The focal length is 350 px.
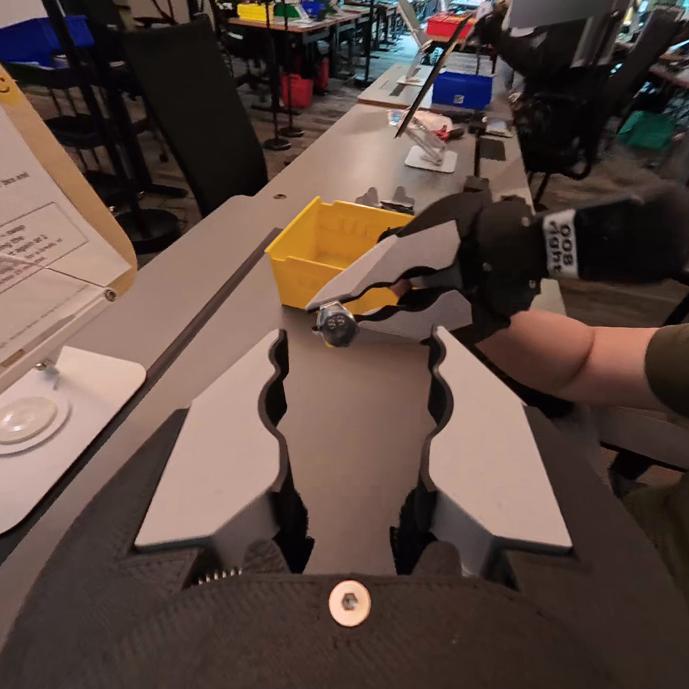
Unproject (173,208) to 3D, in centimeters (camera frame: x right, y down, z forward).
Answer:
(-109.1, -85.5, 234.6)

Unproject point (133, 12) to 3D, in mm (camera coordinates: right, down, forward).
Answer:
(-2378, -3745, 4292)

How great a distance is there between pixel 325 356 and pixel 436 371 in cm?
41.6

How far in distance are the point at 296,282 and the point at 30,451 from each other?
37.3cm

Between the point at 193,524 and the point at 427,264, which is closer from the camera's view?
the point at 193,524

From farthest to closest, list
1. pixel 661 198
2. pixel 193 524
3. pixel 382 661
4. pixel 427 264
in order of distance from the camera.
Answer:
pixel 427 264 > pixel 661 198 > pixel 193 524 > pixel 382 661

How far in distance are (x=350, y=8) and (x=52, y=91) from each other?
4626mm

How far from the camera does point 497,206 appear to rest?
0.214 meters

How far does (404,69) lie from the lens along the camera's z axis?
93.45 inches

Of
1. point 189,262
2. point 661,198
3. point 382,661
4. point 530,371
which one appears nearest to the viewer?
point 382,661

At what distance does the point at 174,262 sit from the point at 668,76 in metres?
4.672

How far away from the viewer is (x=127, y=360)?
0.493 m

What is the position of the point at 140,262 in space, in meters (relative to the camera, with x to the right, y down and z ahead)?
(-1.066, -0.420, 1.916)

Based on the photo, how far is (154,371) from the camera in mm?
482

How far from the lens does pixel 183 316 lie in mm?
563

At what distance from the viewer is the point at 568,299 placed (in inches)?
72.85

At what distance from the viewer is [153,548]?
61 mm

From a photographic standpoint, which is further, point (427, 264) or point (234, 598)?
point (427, 264)

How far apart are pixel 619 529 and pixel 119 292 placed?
0.457 meters

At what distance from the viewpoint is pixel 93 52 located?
1923mm

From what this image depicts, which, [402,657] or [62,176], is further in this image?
[62,176]

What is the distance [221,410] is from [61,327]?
1.069 ft

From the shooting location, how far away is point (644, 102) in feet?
12.188
